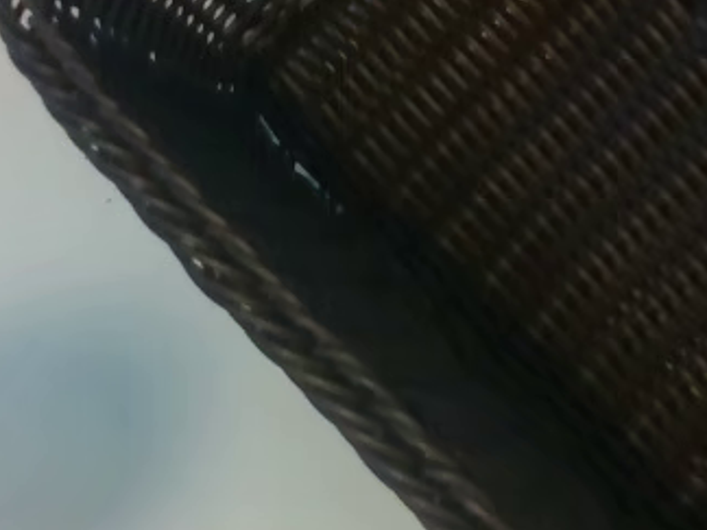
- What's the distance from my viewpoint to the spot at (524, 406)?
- about 32.8 centimeters
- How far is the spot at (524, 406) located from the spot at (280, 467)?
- about 7.9 centimeters
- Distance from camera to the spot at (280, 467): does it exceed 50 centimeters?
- no
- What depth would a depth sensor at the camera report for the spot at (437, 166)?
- about 36.4 centimeters
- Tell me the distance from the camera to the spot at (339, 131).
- about 37.5 centimeters
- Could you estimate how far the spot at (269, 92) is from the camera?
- about 38.4 centimeters
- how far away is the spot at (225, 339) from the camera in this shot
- about 36.9 centimeters
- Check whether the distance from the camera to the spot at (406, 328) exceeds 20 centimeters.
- yes
